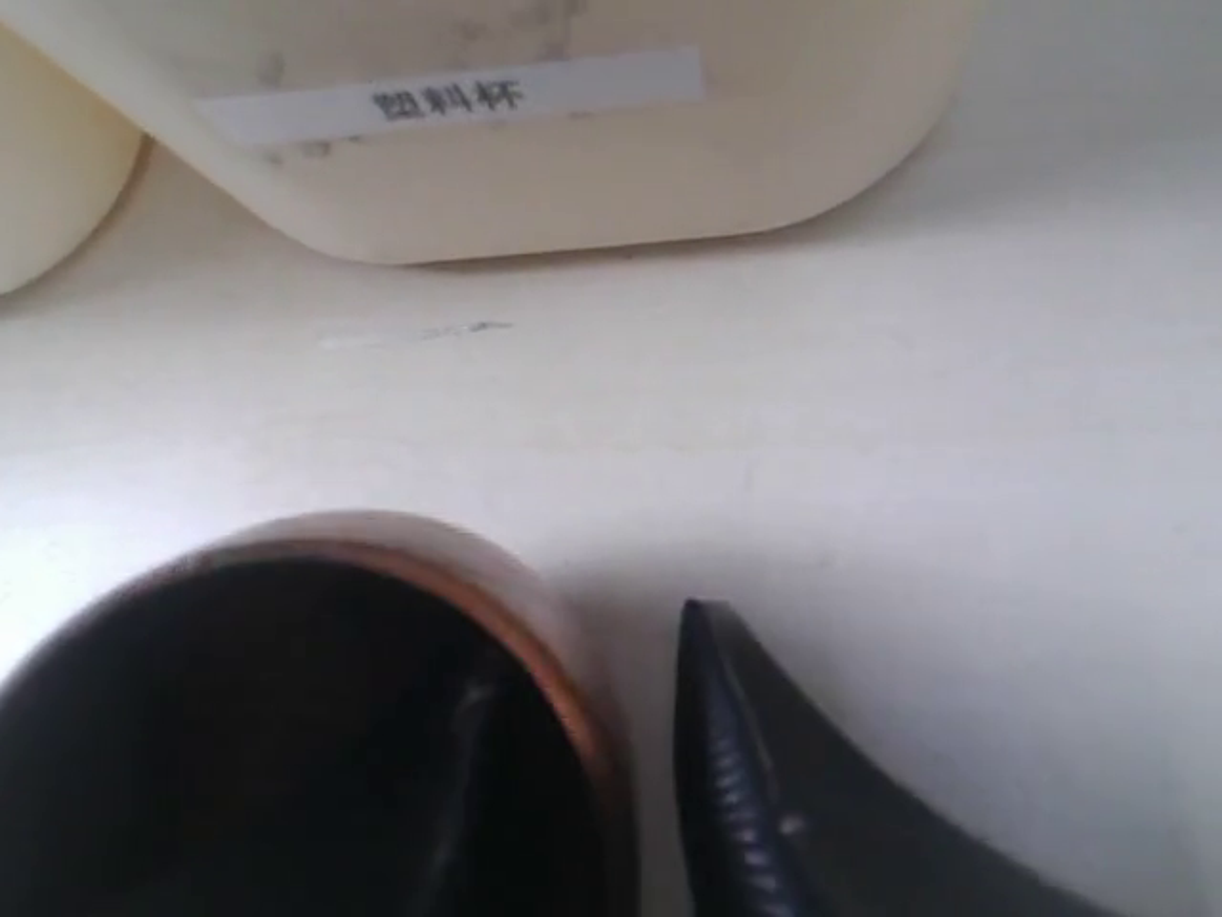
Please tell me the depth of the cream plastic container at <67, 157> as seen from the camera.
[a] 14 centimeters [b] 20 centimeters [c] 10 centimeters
[b] 20 centimeters
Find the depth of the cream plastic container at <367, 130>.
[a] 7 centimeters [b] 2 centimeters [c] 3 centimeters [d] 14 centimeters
[d] 14 centimeters
